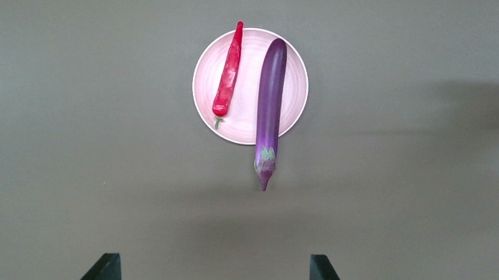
To aim the arm at the eggplant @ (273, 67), jog it 6.8cm to the right and 14.8cm up.
Measured left/right from the fingertips, the pink plate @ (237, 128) sits 1.0cm to the right.
The red chili pepper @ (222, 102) sits 54.6cm from the camera.
Only counting the approach direction, the eggplant is forward of the fingertip plane by 36.3cm.
In the gripper frame, the vertical correction needed to align with the red chili pepper is 9.4cm up.
